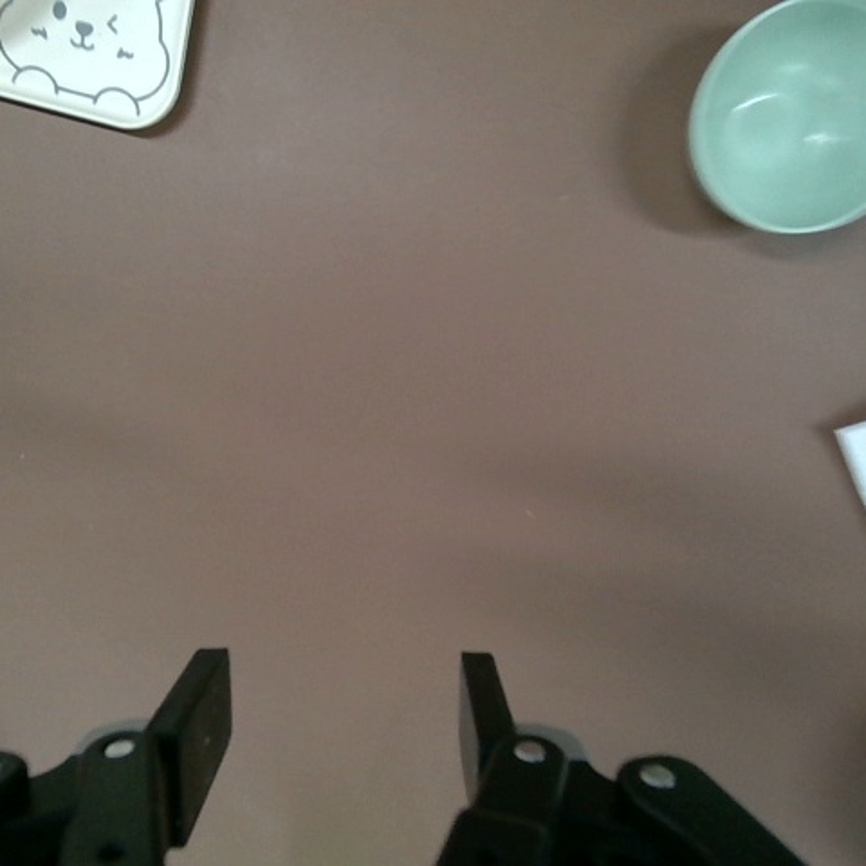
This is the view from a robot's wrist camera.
end effector lateral offset to the green bowl located at (816, 103):
26.2 centimeters right
the green bowl located at (816, 103) along-axis distance ahead of gripper:
26.8 centimeters
TCP vertical move in camera frame for the green bowl located at (816, 103):
up
